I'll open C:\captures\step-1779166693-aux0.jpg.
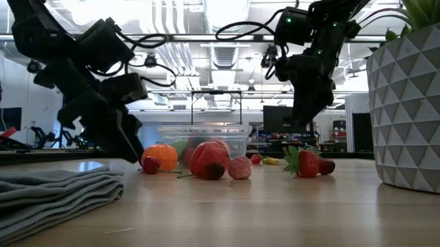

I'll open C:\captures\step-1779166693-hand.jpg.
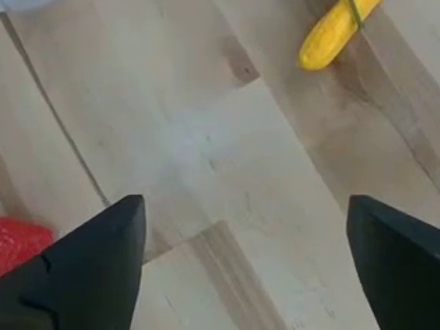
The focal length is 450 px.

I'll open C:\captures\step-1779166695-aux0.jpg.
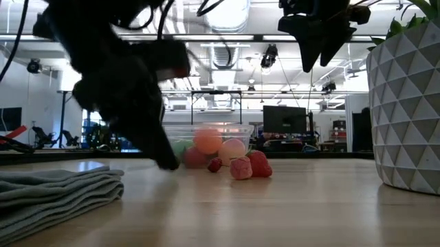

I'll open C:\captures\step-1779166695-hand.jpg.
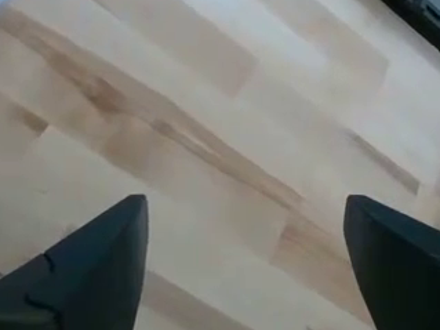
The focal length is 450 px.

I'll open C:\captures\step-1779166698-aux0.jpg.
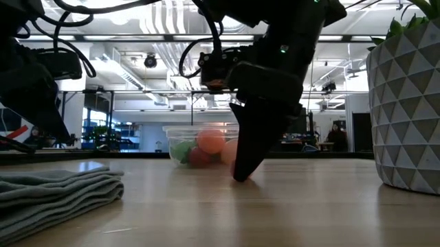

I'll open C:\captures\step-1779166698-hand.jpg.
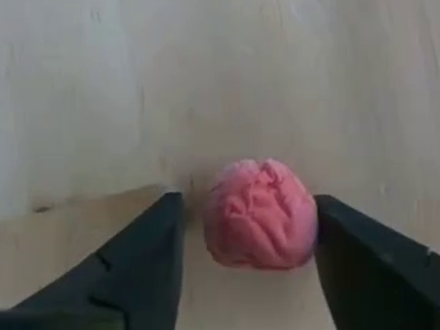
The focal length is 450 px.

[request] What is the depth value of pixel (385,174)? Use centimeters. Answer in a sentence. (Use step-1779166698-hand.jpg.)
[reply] Pixel (385,174) is at a depth of 11.1 centimeters.
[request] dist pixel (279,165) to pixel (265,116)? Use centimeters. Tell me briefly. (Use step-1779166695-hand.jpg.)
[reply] Straight-line distance, pixel (279,165) to pixel (265,116): 3.8 centimeters.
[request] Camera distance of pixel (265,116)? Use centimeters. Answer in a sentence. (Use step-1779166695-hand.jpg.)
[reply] The distance from the camera to pixel (265,116) is 34.0 centimeters.
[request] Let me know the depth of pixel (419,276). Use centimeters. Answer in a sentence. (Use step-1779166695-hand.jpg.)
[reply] The distance from the camera to pixel (419,276) comes out to 7.8 centimeters.
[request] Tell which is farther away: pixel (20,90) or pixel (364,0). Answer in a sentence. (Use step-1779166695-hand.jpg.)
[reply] Ranking pixel (20,90) and pixel (364,0) by depth, the farther comes out as pixel (364,0).
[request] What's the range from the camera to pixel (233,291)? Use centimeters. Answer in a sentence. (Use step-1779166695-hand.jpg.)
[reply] Pixel (233,291) sits 30.4 centimeters from the camera.
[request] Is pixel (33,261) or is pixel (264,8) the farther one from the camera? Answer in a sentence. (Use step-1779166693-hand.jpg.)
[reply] Comparing pixel (264,8) and pixel (33,261), the more distant object is pixel (264,8).
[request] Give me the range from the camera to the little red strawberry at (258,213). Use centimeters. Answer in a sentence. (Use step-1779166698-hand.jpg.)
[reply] The image puts the little red strawberry at (258,213) at a depth of 8.7 centimeters.
